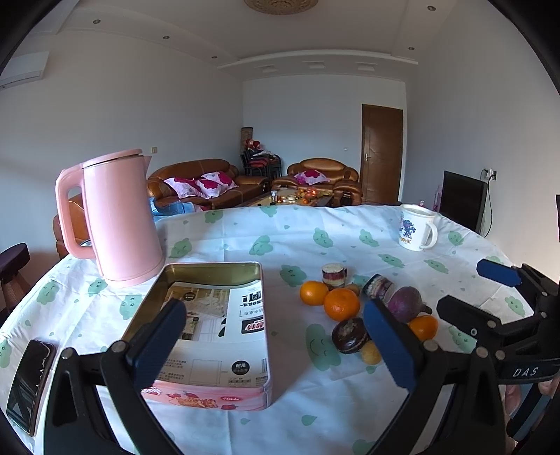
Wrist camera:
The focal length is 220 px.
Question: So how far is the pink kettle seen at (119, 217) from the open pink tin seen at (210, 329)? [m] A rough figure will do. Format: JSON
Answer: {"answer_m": 0.23}

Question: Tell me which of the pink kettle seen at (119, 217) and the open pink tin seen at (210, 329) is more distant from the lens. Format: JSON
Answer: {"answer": "pink kettle"}

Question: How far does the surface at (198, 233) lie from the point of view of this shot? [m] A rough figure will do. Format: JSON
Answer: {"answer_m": 0.46}

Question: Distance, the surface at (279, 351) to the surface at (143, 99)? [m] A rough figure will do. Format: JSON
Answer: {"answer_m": 3.15}

